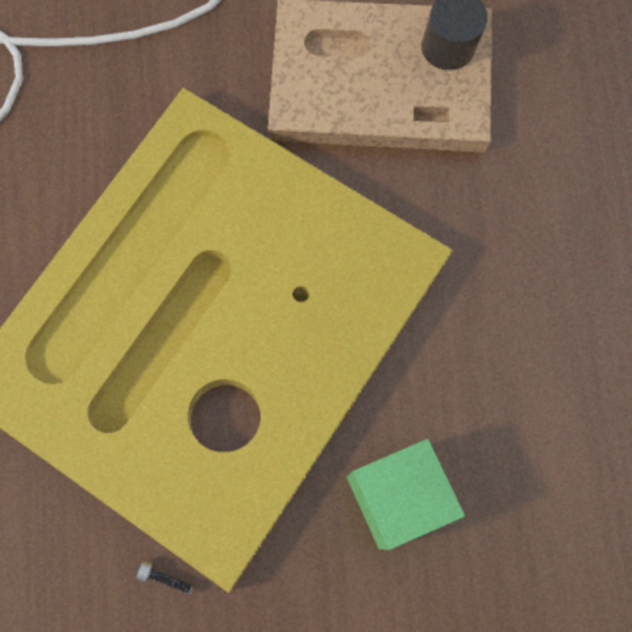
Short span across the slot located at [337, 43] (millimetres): 13mm
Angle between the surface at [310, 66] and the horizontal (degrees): 0°
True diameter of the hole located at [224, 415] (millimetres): 27mm
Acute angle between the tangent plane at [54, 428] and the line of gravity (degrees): 90°
